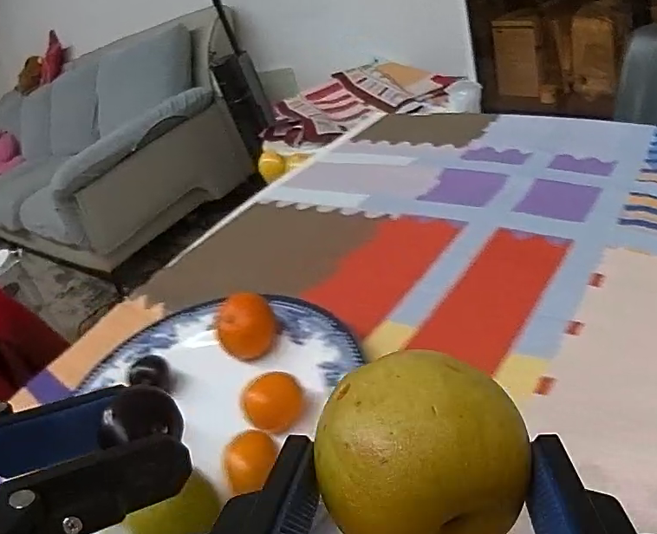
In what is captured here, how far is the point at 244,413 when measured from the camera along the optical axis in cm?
27.4

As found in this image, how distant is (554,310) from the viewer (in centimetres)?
30.2

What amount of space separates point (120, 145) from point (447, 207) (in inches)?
63.27

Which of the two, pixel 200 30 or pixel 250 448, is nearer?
pixel 250 448

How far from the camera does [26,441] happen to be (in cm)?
14.0

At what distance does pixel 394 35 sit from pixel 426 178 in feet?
4.392

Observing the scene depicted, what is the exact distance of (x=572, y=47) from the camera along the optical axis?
3.701 feet

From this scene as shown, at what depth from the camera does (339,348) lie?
1.011ft

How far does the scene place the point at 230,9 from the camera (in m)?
1.992

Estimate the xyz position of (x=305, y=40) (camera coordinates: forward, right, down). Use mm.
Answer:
(1865, -109, -838)

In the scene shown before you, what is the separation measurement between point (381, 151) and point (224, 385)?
352mm

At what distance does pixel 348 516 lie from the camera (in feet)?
0.331

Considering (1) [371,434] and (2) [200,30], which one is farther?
(2) [200,30]

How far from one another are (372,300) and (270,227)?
0.558 feet

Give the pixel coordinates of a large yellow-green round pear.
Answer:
[424, 456]

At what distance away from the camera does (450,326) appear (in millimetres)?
317

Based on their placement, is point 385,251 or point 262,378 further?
point 385,251

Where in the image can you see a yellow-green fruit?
(176, 510)

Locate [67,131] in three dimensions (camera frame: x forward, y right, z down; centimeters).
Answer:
(278.4, -154.2, -79.2)
